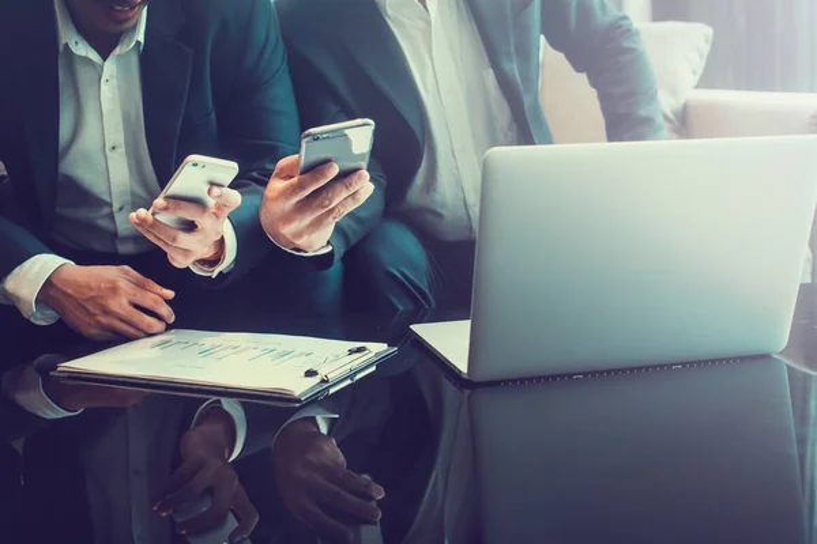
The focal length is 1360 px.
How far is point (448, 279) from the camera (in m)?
2.17
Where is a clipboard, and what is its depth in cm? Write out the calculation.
Location: (230, 366)
Edges: (40, 369), (396, 350)
Size in pixels = √((396 − 40)² + (369 − 350)²) = 357 px
Real size ≈ 37.6 cm
Depth = focal length × real size ÷ size in pixels = 1360 × 37.6 ÷ 357 = 143.2 cm
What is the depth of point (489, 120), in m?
2.25
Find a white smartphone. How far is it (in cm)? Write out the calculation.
Location: (195, 185)
Edges: (158, 219), (230, 161)
Size in pixels = √((230 − 158)² + (219 − 161)²) = 92 px
Real size ≈ 10.3 cm
Depth = focal length × real size ÷ size in pixels = 1360 × 10.3 ÷ 92 = 152.3 cm
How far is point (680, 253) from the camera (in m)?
1.41
